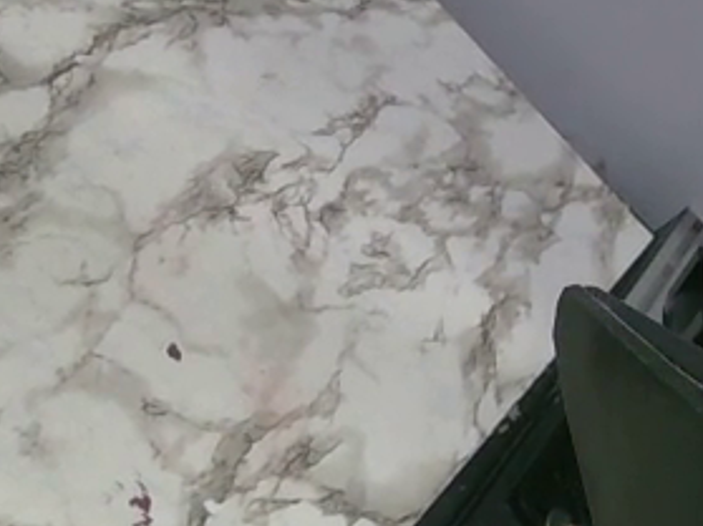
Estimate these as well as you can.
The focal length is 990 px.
Q: Now determine: the surface at (517, 459) or the surface at (69, 278), which is farther from the camera?
a. the surface at (517, 459)
b. the surface at (69, 278)
A: a
Q: I'd like the distance from the camera to the surface at (185, 514).
a. 23.0 cm
b. 43.7 cm
A: b
Q: Depth reading at the surface at (160, 278)?
a. 25.2 cm
b. 49.8 cm
c. 98.6 cm
A: b
